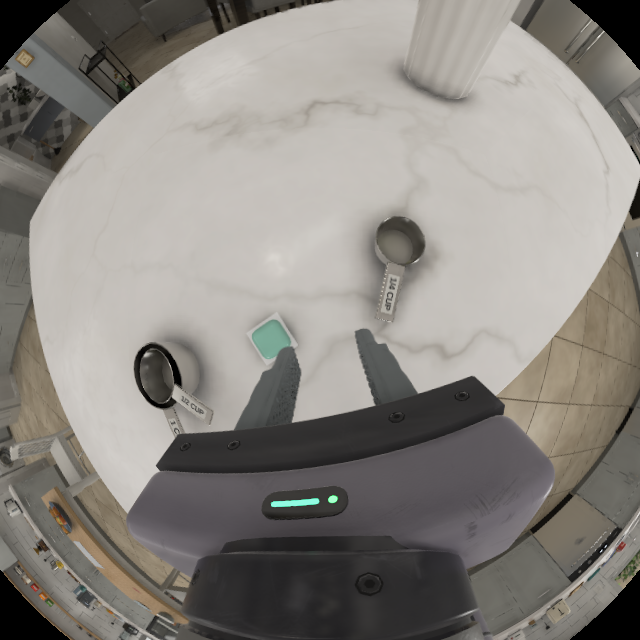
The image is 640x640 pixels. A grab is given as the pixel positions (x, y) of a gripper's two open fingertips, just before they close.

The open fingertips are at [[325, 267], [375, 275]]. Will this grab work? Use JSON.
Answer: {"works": false, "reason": "finger_hits_object"}

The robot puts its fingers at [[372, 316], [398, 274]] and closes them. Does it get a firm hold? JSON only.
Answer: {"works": false, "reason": "too_narrow"}

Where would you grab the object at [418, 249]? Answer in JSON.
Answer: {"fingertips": [[369, 259], [421, 267]]}

